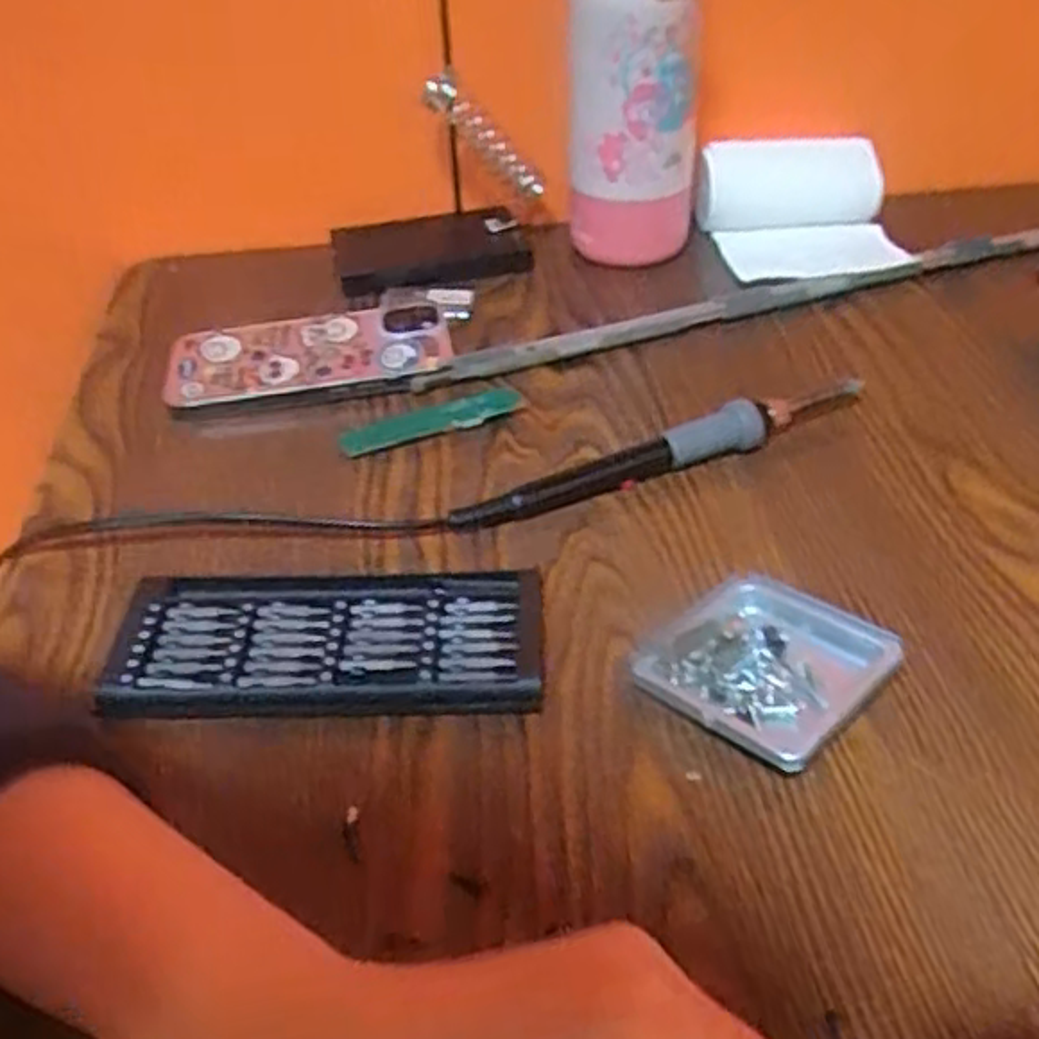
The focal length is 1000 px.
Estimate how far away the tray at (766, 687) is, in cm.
34.4
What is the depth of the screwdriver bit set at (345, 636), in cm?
36.5
